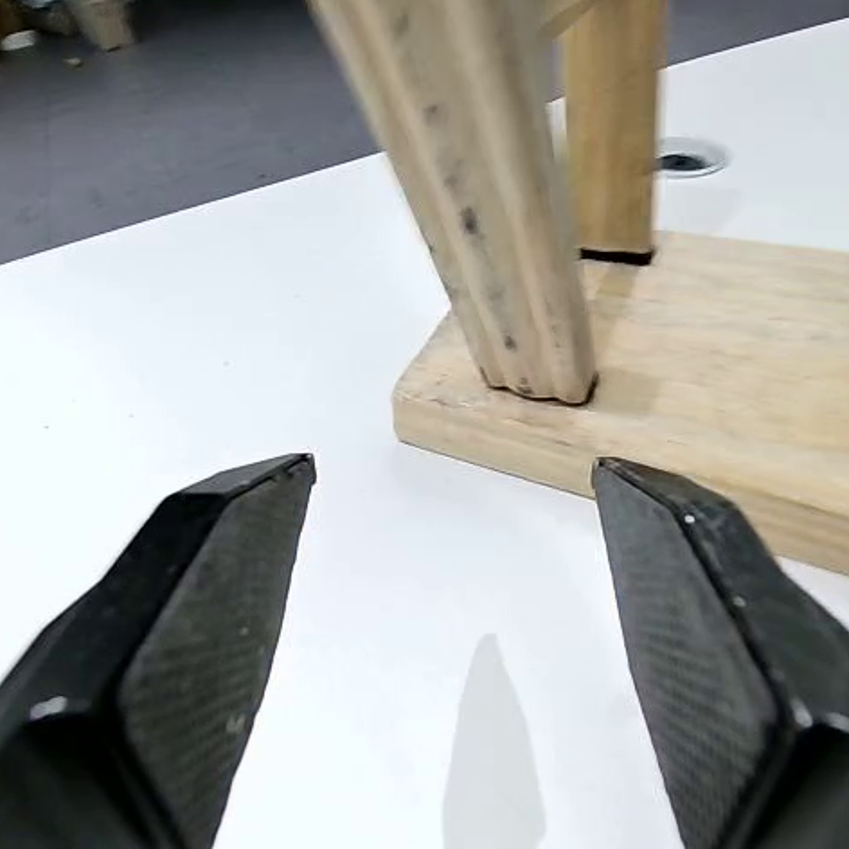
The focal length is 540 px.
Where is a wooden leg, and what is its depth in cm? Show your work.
Pixel: (616, 47)
Endpoints: (567, 122), (657, 124)
Apparent size = √((657 - 567)² + (124 - 122)²) = 90 px
Real size ≈ 3.5 cm
Distance from the camera = focal length × real size / apparent size = 540 × 3.5 / 90 = 21.0 cm
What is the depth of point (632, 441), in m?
0.177
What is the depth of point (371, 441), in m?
0.219
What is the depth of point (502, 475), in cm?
20.1
